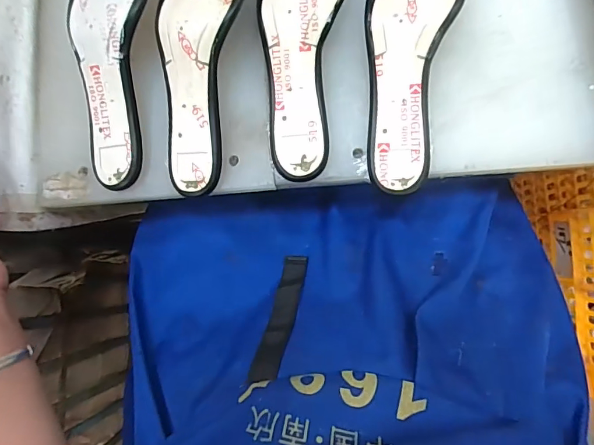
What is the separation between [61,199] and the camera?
42.1 centimetres

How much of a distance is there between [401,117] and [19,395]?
1.278 feet

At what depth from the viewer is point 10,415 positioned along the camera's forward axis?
1.065 ft

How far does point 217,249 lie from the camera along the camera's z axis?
18.84 inches

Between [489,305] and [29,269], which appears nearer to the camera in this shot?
[489,305]

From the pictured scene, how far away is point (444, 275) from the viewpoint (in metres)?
0.42

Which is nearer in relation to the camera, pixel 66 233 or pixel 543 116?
pixel 543 116

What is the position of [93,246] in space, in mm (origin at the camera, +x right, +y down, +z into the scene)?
(-399, 47, 825)

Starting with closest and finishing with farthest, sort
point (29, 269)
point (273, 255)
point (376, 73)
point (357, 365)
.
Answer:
point (357, 365) < point (376, 73) < point (273, 255) < point (29, 269)

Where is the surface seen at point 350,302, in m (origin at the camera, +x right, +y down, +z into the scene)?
(0.047, 0.071, 0.394)

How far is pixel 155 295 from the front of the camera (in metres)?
0.45

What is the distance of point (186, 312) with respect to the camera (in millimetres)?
441

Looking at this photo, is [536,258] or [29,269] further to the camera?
[29,269]

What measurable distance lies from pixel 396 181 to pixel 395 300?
4.10 inches

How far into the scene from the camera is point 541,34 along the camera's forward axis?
0.40 m

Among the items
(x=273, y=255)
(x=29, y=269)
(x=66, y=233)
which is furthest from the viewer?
(x=66, y=233)

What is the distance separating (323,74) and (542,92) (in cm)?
19.8

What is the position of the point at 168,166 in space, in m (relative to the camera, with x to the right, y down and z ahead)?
(-0.124, -0.054, 0.407)

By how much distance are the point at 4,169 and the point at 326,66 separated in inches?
13.50

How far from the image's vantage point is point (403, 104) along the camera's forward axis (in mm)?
386

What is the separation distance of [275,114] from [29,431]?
0.33 metres

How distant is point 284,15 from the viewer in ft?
1.26

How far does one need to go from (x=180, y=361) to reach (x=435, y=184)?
1.047 ft
